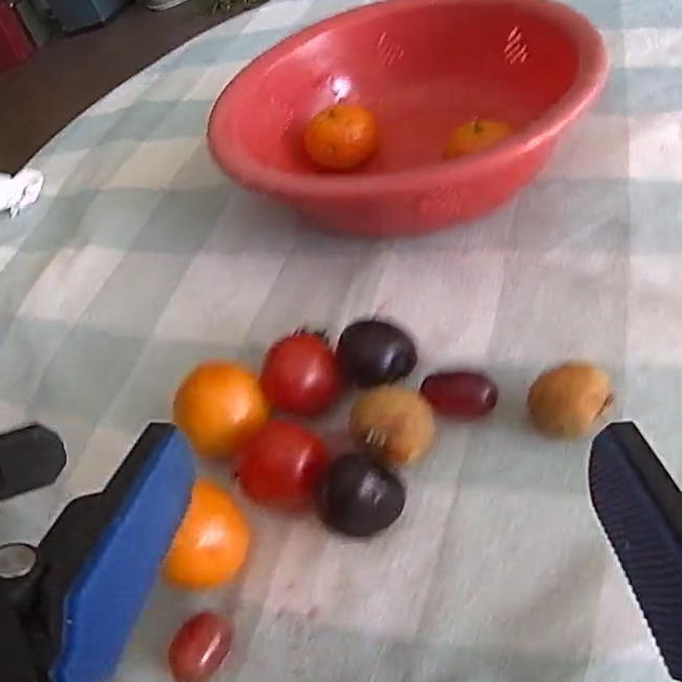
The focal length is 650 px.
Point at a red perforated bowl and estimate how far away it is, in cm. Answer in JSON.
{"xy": [436, 60], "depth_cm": 37.1}
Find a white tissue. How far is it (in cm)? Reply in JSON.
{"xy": [7, 193], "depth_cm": 41.0}
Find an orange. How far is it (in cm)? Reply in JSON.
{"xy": [207, 551], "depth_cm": 18.2}
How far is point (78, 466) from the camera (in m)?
0.248
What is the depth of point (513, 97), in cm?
34.5
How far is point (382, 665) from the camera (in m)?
0.167
